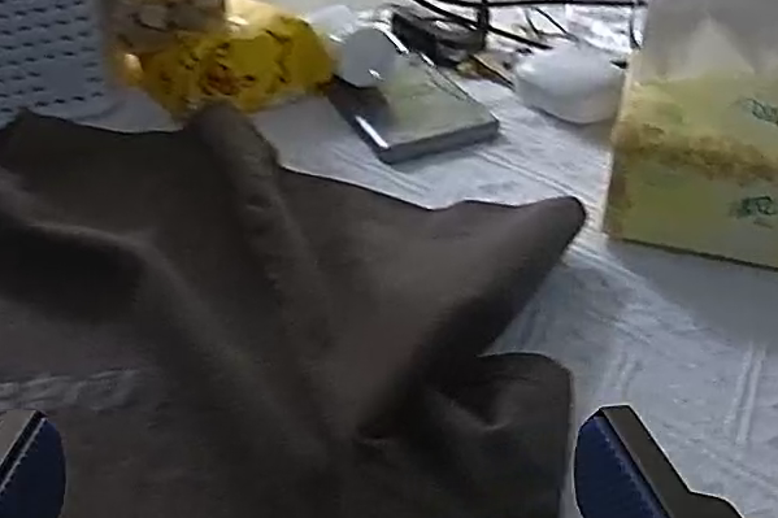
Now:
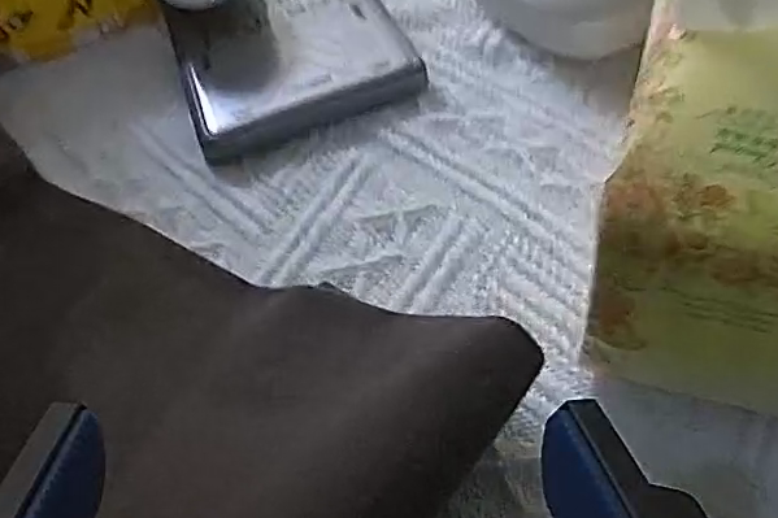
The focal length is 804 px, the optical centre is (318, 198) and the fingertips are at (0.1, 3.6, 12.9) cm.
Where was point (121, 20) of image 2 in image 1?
[303, 91]
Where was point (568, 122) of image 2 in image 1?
[578, 151]
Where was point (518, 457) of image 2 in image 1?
[578, 267]
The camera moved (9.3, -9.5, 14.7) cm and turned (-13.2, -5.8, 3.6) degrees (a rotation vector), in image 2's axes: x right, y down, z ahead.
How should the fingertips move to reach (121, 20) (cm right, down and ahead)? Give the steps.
In image 1: (303, 91)
Lens distortion: small
Without the rotation = (303, 91) rotated by (13.2, 5.8, -3.6) degrees = (373, -109)
Shift in x = 373 − 121 = 252 px
Pixels from centre = 373 − 318 = 55 px
Depth = (focal length × move right − pixels from centre × move ahead) / shift = (804 × 9.3 − 55 × 14.7) / 252 = (7477.2 − 808.5) / 252 = 6668.7 / 252 = 26.5 cm
Right of the camera ≈ -6.8 cm
Down from the camera ≈ -6.1 cm
Offset = (right, down, depth) − fingertips = (-6.8, -6.1, 26.5) − (0.1, 3.6, 12.9) = (-6.9, -9.7, 13.6) cm
Would closing now pinch that exact spot? no
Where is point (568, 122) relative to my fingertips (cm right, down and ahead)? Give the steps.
In image 1: (578, 151)
Lens distortion: small
Without the rotation = (578, 151) rotated by (13.2, 5.8, -3.6) degrees = (676, -68)
Shift in y = -68 − 122 = -190 px
Pixels from centre = -68 − 198 = -266 px
Depth = (focal length × move down − pixels from centre × move ahead) / shift = (804 × (-9.5) − (-266) × 14.7) / (-190) = (-7638 − (-3910.2)) / (-190) = -3727.8 / (-190) = 19.6 cm
Right of the camera ≈ 6.3 cm
Down from the camera ≈ -1.9 cm
Offset = (right, down, depth) − fingertips = (6.3, -1.9, 19.6) − (0.1, 3.6, 12.9) = (6.2, -5.5, 6.7) cm
Would closing now pinch that exact spot? no
